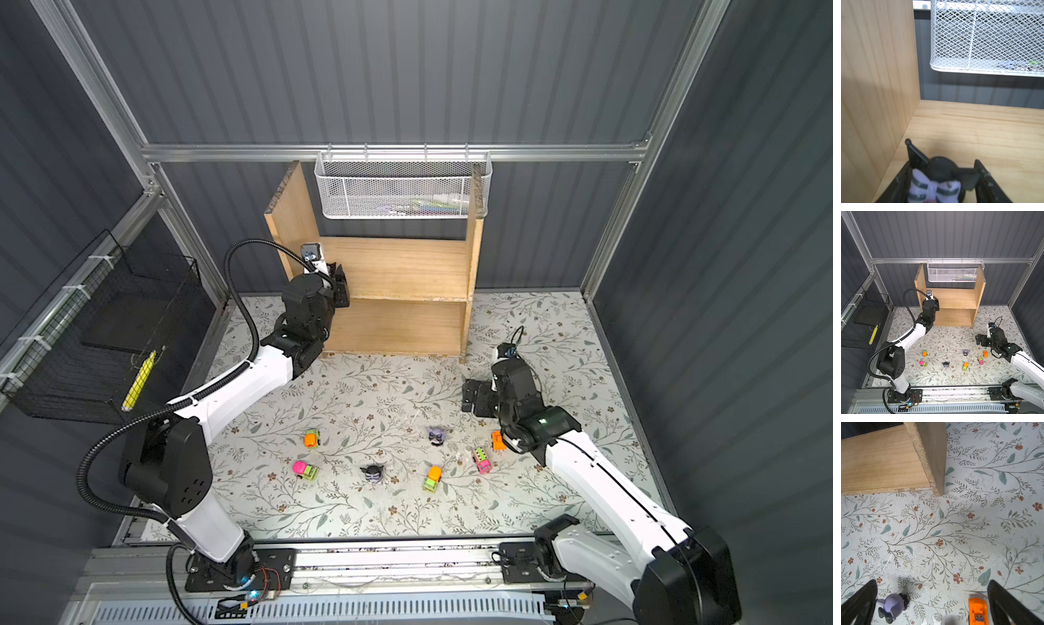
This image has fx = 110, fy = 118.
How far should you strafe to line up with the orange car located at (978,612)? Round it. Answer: Just about 7 centimeters to the right.
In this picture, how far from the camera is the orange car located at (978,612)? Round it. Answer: Around 18 centimeters.
